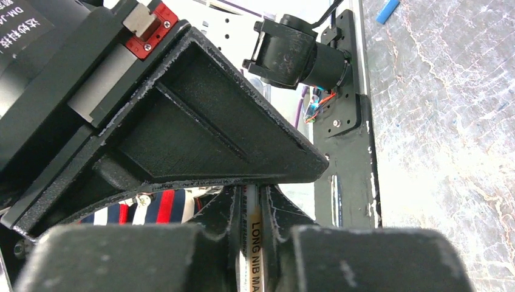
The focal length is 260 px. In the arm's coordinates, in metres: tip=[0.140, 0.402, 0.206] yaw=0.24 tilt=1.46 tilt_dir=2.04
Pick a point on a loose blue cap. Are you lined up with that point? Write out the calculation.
Loose blue cap: at (386, 11)
Going straight down, the gripper lands at: (455, 207)
Gap right in the image ~ -0.005 m
Gap up in the image ~ 0.253 m
Image right, in the arm's axes = (cos(yaw), sin(yaw)) = (cos(0.24), sin(0.24)) = (0.971, 0.238)
Image up, in the arm's axes = (-sin(yaw), cos(yaw)) = (-0.238, 0.971)
Move = gap right * image right + gap up * image up = -0.005 * (0.971, 0.238) + 0.253 * (-0.238, 0.971) = (-0.065, 0.244) m
Target = tip + move = (0.140, 0.402) + (-0.065, 0.244) = (0.075, 0.646) m
Length of the move = sqrt((-0.065)**2 + 0.244**2) = 0.253 m
Lined up (within 0.02 m)? 0.253 >= 0.02, so no
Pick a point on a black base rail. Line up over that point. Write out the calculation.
Black base rail: at (352, 134)
Going straight down, the gripper lands at: (455, 207)
Gap right in the image ~ -0.100 m
Gap up in the image ~ 0.119 m
Image right, in the arm's axes = (cos(yaw), sin(yaw)) = (cos(0.24), sin(0.24)) = (0.971, 0.238)
Image up, in the arm's axes = (-sin(yaw), cos(yaw)) = (-0.238, 0.971)
Move = gap right * image right + gap up * image up = -0.100 * (0.971, 0.238) + 0.119 * (-0.238, 0.971) = (-0.125, 0.092) m
Target = tip + move = (0.140, 0.402) + (-0.125, 0.092) = (0.015, 0.494) m
Length of the move = sqrt((-0.125)**2 + 0.092**2) = 0.155 m
Lined up before moving (within 0.02 m)? 0.155 >= 0.02, so no
